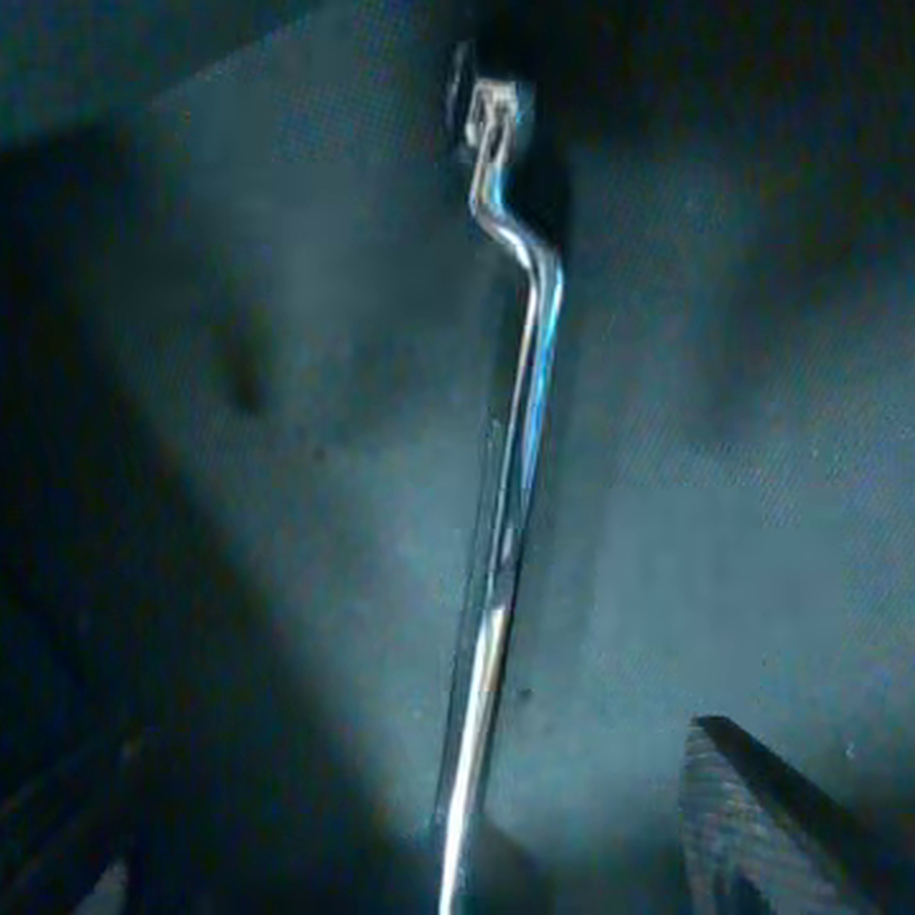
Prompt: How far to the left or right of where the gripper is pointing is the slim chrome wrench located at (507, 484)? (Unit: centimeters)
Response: right by 1.2

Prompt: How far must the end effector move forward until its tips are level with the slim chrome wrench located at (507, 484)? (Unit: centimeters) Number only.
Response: 4.1

